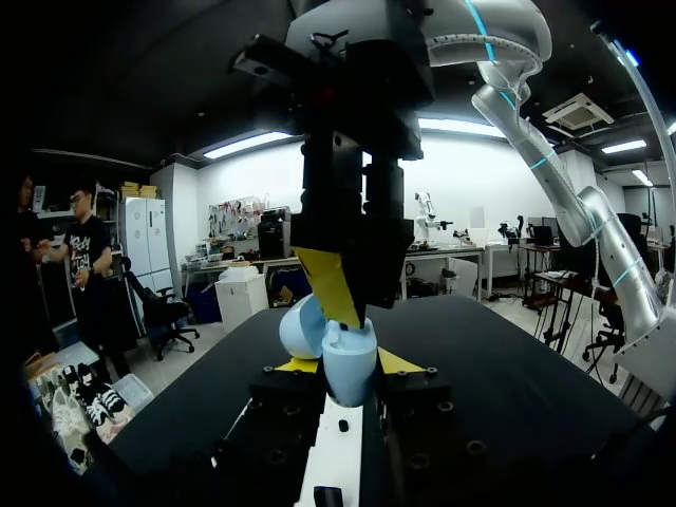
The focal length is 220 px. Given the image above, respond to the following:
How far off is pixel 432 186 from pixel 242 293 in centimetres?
279.2

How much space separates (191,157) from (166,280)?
2114 millimetres

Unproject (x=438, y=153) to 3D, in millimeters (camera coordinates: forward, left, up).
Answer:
(2869, -1281, 1687)

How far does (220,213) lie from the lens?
10.373 feet

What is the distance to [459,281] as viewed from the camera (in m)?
2.72

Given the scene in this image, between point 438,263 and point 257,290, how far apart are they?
240.4 cm

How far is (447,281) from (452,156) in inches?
74.15

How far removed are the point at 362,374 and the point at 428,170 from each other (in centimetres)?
333.6

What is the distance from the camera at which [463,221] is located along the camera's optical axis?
292.0cm

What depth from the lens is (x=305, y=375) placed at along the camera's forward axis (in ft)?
0.27

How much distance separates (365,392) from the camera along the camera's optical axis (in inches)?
3.71

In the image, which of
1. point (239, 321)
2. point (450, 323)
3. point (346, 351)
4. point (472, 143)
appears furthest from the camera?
point (472, 143)

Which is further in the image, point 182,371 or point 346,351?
point 182,371

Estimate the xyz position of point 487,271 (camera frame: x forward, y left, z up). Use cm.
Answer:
(279.5, -192.5, -8.6)

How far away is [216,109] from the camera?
7.636ft

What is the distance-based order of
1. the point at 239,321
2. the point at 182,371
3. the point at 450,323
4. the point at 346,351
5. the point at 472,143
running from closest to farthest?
the point at 346,351, the point at 450,323, the point at 182,371, the point at 239,321, the point at 472,143

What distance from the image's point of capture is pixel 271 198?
3.09 meters

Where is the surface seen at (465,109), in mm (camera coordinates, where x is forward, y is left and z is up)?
(2318, -1610, 2258)

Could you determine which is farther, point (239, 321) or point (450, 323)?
point (239, 321)

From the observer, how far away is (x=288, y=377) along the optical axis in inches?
3.19

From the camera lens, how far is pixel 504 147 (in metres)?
2.75

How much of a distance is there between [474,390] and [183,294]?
3791mm

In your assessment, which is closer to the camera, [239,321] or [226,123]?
[239,321]
